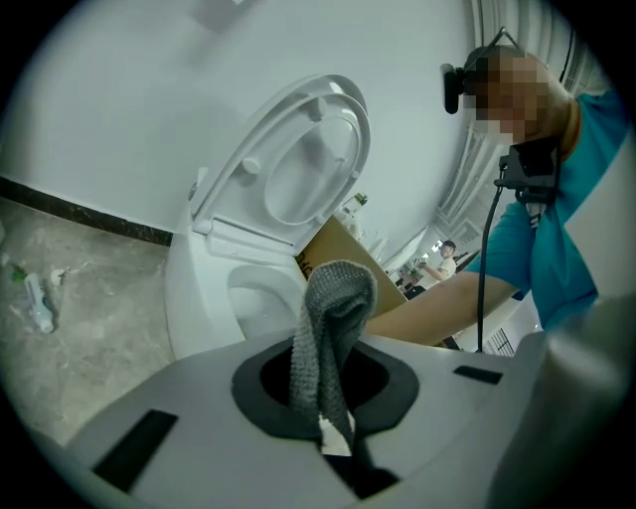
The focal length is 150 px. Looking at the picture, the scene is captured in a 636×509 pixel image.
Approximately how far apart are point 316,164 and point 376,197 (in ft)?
2.954

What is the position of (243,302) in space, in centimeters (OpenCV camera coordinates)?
(-24.1, 16.4, 44.3)

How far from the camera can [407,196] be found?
143.3 centimetres

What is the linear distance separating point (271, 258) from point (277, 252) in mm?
35

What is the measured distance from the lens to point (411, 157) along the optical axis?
3.251ft

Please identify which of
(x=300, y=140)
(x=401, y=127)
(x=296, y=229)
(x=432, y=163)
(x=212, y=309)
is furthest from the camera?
(x=432, y=163)

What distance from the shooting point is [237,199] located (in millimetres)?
295

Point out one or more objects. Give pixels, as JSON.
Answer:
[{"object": "cloth", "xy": [333, 309]}]

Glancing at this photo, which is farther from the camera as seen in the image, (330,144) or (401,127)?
(401,127)

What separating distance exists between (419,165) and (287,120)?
144.7 centimetres

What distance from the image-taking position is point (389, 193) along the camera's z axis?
1.208m

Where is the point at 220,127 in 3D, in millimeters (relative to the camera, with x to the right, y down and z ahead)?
(-333, -423, 362)

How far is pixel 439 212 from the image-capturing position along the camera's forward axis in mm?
2722

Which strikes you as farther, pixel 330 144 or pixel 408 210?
pixel 408 210

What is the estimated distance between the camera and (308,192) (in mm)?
469

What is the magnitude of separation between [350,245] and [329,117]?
1.321ft

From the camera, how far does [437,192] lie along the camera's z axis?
6.081 feet

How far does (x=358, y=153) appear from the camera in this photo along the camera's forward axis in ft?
1.359
